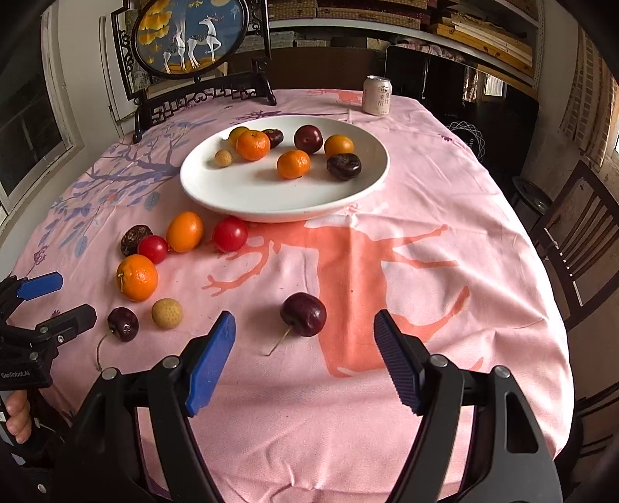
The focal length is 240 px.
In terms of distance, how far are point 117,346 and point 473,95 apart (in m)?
2.947

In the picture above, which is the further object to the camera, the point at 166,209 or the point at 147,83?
the point at 147,83

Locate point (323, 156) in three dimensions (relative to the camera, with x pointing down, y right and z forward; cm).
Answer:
(-12.9, 2.2, 30.2)

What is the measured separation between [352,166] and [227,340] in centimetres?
22.0

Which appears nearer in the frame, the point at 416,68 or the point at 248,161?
the point at 248,161

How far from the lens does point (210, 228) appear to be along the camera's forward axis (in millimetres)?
227

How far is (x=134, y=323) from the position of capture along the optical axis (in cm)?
14.6

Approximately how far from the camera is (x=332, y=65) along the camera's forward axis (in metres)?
0.917

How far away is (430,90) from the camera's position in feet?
7.077

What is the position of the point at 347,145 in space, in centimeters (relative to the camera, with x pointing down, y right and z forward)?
(-13.3, 5.1, 27.2)

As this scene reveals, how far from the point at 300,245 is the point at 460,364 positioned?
0.540 ft

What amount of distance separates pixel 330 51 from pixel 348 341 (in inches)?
50.43

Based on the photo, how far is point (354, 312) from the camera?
169 millimetres

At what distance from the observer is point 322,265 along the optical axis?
0.197 metres

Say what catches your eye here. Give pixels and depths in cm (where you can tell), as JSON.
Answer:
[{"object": "dark wrinkled fruit", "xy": [133, 238], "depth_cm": 19.6}, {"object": "white oval plate", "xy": [240, 197], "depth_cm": 24.8}, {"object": "tan longan", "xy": [166, 313], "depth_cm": 15.0}, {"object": "stand", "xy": [193, 39]}, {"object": "white drink can", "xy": [376, 95], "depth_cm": 41.8}, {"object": "smaller orange fruit", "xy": [184, 231], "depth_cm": 19.4}]

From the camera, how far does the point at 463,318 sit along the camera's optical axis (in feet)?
0.512

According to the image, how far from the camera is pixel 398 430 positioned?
0.107m
